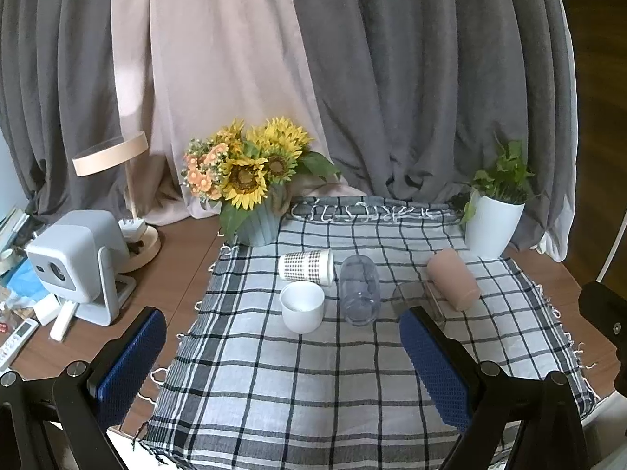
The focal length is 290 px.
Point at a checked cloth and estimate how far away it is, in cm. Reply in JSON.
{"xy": [309, 381], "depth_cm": 35.8}
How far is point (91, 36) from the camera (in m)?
0.506
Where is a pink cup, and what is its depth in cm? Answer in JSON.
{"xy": [453, 279], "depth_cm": 43.4}
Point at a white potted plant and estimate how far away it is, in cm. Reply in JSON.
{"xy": [495, 217], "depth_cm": 47.8}
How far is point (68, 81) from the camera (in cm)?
53.4
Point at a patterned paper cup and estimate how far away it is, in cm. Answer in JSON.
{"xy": [305, 265], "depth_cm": 50.3}
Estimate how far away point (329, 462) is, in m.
0.250
